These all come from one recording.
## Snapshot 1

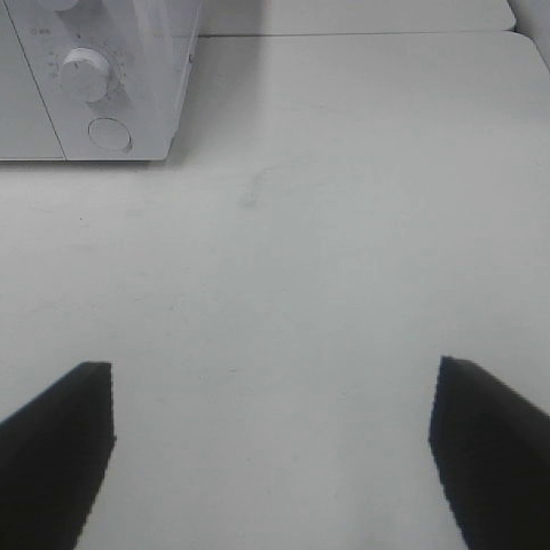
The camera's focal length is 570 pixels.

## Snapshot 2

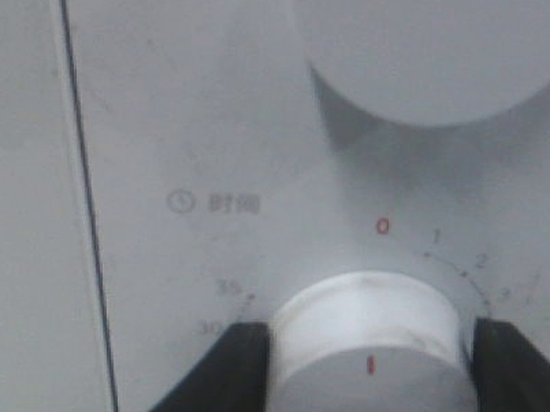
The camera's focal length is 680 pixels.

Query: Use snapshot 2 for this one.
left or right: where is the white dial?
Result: Right
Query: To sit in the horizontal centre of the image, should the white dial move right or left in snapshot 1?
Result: Right
